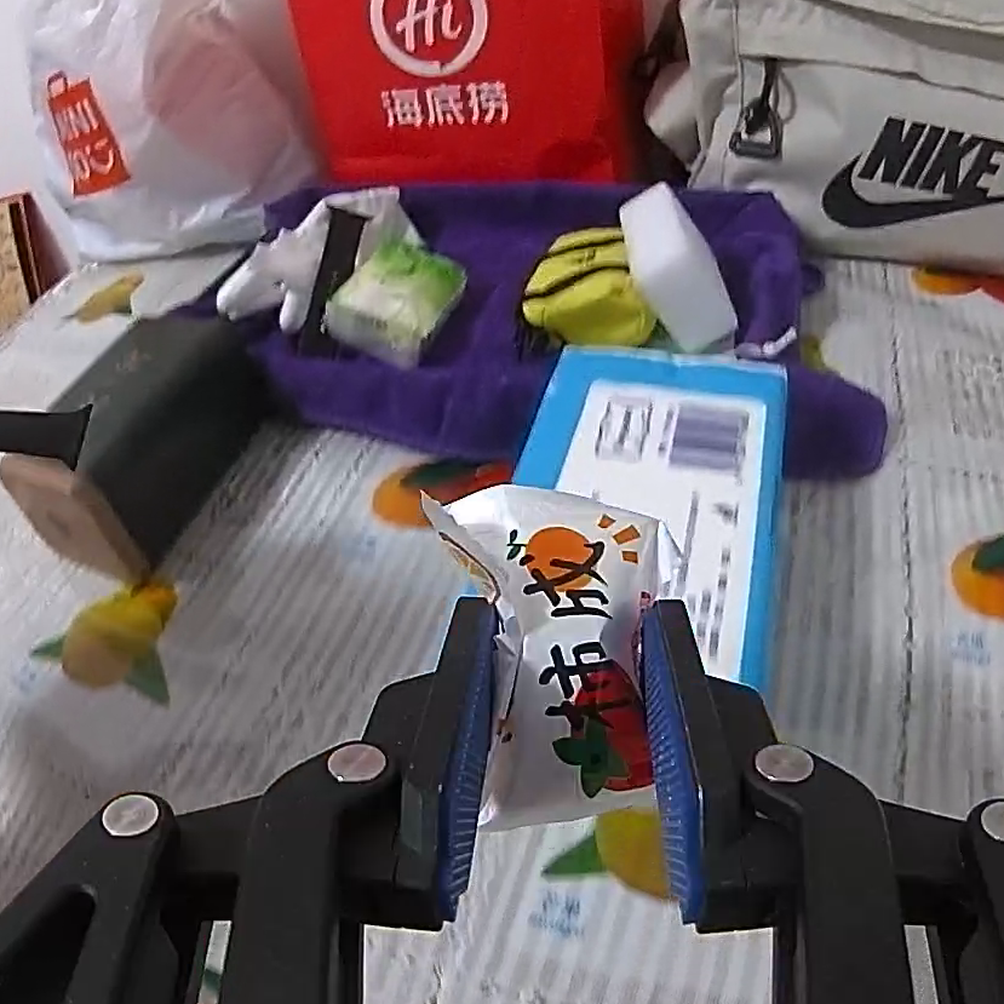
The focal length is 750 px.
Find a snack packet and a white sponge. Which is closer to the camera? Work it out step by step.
Snack packet: at (571, 572), depth ≈ 12.1 cm
White sponge: at (672, 265), depth ≈ 32.0 cm
Depths: 12.1 < 32.0
Closer: snack packet
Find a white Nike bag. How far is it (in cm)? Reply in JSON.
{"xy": [921, 124], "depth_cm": 38.2}
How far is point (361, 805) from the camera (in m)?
0.069
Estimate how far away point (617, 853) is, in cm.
20.1
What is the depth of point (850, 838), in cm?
6.2
